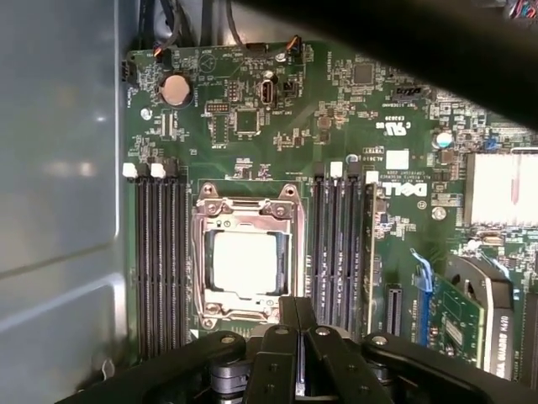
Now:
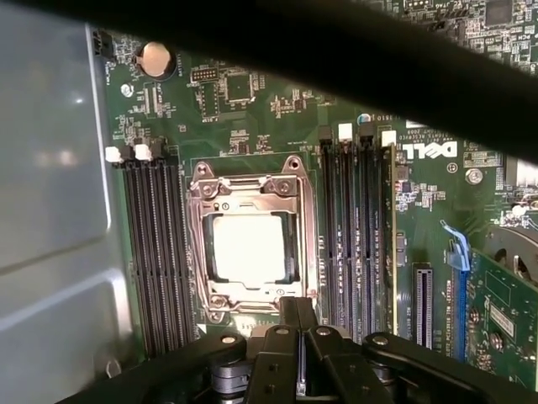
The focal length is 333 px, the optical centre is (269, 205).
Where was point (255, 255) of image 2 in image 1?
[250, 269]
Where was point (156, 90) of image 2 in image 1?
[173, 116]
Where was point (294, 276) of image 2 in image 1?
[283, 289]
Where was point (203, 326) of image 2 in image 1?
[196, 331]
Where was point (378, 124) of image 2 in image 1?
[363, 164]
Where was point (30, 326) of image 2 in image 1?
[44, 320]
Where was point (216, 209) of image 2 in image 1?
[218, 225]
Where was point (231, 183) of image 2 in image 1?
[234, 203]
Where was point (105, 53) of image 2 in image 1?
[130, 80]
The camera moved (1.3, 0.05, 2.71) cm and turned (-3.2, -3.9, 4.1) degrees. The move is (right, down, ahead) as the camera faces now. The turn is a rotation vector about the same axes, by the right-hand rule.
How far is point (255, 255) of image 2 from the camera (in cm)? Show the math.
Same point in image 1: (250, 269)
Lens distortion: small
With the camera's turn undone = (250, 269) rotated by (3.2, 3.9, -4.1) degrees = (277, 250)
Shift in x = 277 - 255 = 22 px
Pixels from centre = 277 - 269 = 8 px
Depth = (focal length × move right - pixels from centre × move ahead) / shift = (333 × 1.3 - 8 × 2.71) / 22 = (432.9 - 21.68) / 22 = 411.22 / 22 = 18.7 cm
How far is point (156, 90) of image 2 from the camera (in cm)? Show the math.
Same point in image 1: (173, 116)
Lens distortion: small
With the camera's turn undone = (173, 116) rotated by (3.2, 3.9, -4.1) degrees = (189, 104)
Shift in x = 189 - 156 = 33 px
Pixels from centre = 189 - 269 = -80 px
Depth = (focal length × move right - pixels from centre × move ahead) / shift = (333 × 1.3 - (-80) × 2.71) / 33 = (432.9 - (-216.8)) / 33 = 649.7 / 33 = 19.7 cm
